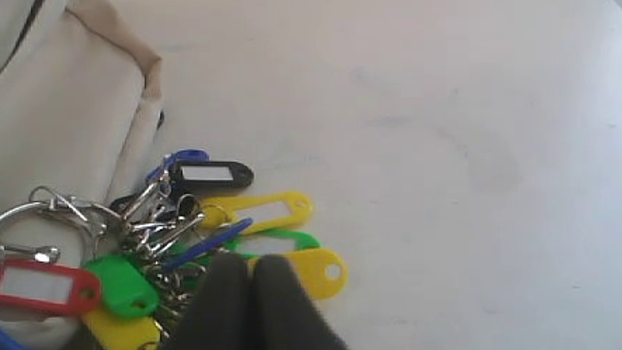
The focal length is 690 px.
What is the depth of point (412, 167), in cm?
38.4
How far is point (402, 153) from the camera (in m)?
0.394
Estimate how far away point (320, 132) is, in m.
0.414
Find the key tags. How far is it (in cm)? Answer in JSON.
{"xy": [125, 288], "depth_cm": 29.8}
